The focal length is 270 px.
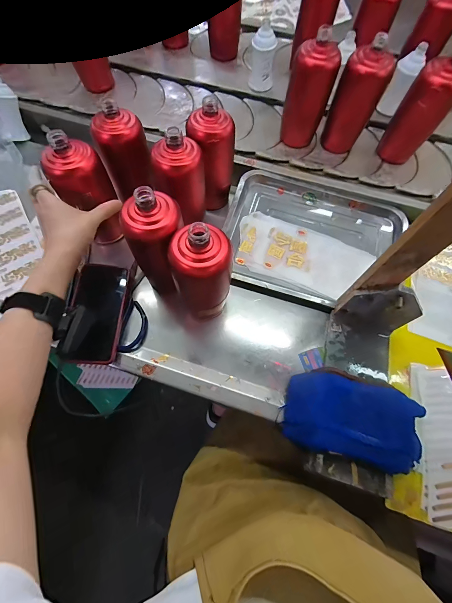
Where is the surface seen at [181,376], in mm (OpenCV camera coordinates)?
(-70, 118, 417)

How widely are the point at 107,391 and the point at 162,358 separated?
323 mm

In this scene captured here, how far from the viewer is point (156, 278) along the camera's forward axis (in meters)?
0.427

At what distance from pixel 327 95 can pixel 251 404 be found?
0.590 m

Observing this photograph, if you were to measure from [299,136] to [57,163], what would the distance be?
48.6cm

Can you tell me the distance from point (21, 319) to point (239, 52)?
0.864 m

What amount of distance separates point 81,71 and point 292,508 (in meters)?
0.986

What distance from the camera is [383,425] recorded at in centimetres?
35.7

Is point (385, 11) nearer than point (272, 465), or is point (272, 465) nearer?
point (272, 465)

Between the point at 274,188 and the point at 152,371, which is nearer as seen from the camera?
the point at 152,371

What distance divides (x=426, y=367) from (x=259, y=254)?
1.093 ft

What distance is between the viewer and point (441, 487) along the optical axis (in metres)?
0.364

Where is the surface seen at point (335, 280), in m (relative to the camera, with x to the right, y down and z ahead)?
(0.206, -0.040, 0.501)

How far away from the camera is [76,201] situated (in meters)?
0.416

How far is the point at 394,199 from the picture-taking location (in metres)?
0.548

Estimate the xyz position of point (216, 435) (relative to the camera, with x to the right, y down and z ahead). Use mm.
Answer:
(-20, 276, 545)

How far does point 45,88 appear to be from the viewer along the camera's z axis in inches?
26.57

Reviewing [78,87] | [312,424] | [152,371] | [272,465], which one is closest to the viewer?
[312,424]

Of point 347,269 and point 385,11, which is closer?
point 347,269

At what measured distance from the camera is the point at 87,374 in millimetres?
664

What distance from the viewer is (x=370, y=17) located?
1.914 feet

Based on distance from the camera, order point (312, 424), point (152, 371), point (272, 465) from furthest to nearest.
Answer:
point (272, 465) → point (152, 371) → point (312, 424)

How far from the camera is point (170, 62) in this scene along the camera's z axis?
2.338 ft
